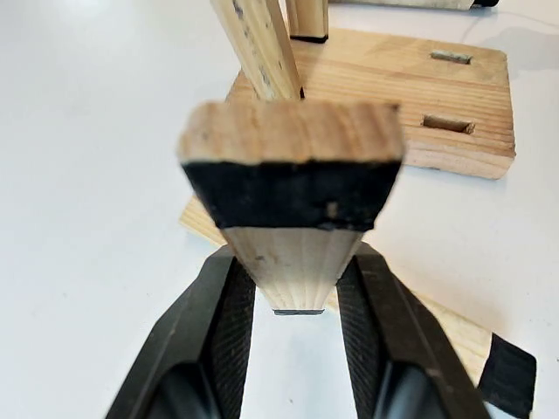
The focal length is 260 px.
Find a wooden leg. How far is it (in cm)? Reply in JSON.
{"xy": [253, 25], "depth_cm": 16.3}
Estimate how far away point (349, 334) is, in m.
0.075
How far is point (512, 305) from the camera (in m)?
0.170
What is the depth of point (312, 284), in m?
0.074
